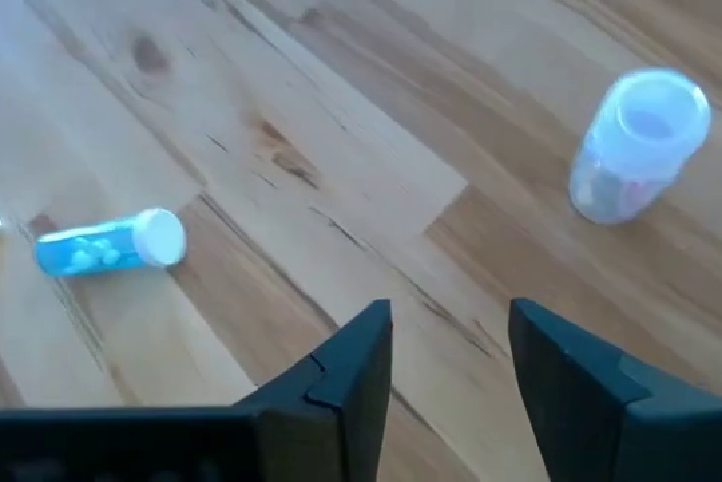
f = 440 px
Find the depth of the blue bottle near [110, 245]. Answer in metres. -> 0.203
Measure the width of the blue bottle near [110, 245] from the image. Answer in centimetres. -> 2.4
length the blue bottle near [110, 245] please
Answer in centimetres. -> 7.3
